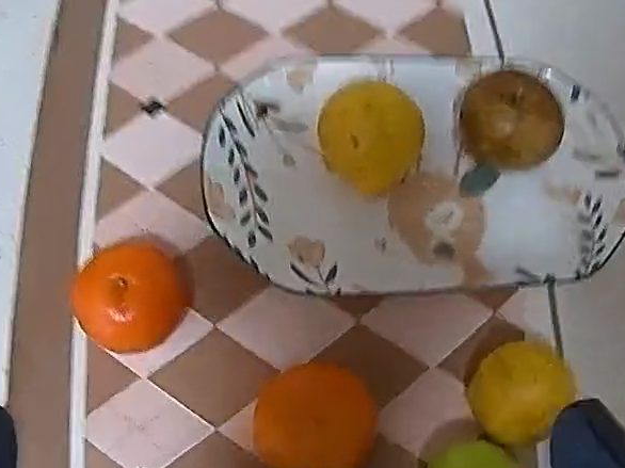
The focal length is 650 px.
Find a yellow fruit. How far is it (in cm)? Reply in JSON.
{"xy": [369, 135], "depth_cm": 35.7}
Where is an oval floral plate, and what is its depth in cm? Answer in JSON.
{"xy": [275, 204], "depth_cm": 39.7}
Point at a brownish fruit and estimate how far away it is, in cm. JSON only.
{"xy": [510, 118], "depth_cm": 36.0}
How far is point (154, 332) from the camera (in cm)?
34.0
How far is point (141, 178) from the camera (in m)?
0.413
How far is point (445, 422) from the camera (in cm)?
35.3
